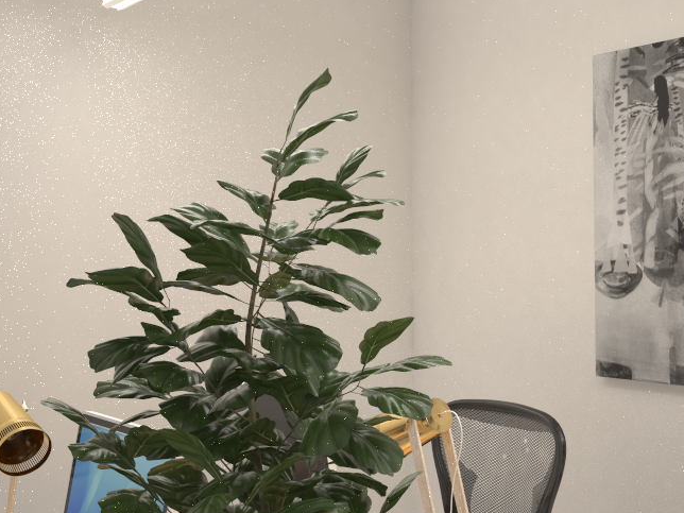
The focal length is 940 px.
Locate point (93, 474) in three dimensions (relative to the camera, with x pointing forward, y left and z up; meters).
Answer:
(2.11, 0.54, -0.47)

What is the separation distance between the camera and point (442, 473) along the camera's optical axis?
323 cm

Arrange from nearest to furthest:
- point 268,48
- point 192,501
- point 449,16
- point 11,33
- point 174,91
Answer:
1. point 192,501
2. point 11,33
3. point 174,91
4. point 268,48
5. point 449,16

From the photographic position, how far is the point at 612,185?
334cm

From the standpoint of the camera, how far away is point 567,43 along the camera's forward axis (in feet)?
11.7

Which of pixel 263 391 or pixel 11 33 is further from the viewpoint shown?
pixel 11 33

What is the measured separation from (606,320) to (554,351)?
32cm

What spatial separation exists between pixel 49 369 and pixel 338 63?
1.73 meters

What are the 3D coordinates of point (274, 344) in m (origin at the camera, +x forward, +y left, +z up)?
(1.10, 0.08, -0.10)

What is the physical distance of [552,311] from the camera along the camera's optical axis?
3.63 meters

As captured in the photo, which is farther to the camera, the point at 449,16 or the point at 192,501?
the point at 449,16

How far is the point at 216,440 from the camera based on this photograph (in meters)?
1.15

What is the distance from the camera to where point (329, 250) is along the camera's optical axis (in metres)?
4.02

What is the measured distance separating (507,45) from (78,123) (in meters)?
1.71

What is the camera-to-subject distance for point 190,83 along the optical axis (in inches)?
143

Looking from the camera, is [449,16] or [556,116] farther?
[449,16]

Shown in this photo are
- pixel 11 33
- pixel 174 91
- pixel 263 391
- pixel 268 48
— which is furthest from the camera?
pixel 268 48

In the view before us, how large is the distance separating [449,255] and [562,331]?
70 cm

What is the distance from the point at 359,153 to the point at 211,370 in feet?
1.24

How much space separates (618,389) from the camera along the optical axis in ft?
11.1

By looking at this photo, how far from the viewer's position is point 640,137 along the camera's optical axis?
127 inches

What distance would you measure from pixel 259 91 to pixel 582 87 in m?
1.28

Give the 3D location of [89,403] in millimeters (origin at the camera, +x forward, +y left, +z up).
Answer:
(3402, 879, -512)
